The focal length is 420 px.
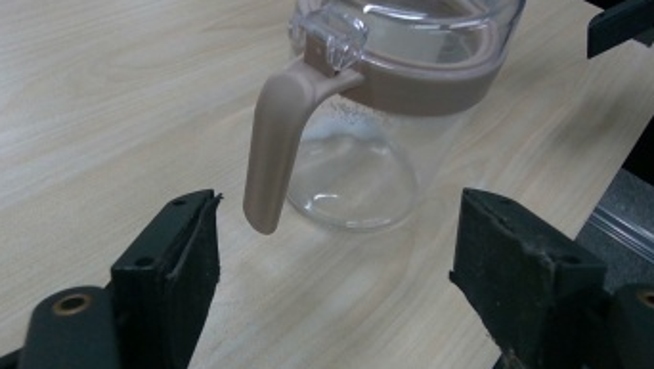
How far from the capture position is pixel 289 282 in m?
0.18

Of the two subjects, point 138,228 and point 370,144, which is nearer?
point 138,228

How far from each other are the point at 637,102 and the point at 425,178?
0.728ft

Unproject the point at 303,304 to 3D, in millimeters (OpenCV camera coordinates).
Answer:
(-10, 51, 177)

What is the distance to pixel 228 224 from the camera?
19.5 centimetres

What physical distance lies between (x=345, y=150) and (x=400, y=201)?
0.04m

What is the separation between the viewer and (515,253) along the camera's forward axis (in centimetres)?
8.0

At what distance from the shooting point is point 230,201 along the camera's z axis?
0.20m

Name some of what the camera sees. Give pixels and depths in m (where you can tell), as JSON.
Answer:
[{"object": "beige handle", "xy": [278, 144], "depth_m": 0.132}, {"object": "clear glass jug", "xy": [398, 83]}]

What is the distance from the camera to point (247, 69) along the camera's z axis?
0.27 metres

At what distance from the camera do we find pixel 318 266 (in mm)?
190

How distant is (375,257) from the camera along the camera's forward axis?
19.9 centimetres

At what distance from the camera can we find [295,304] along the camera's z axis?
6.93 inches

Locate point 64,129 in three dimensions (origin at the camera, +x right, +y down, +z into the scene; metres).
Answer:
(-0.140, -0.030, 0.213)

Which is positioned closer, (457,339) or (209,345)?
(209,345)

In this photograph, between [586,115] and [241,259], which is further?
[586,115]

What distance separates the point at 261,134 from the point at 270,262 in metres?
0.07

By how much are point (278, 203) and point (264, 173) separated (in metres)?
0.01
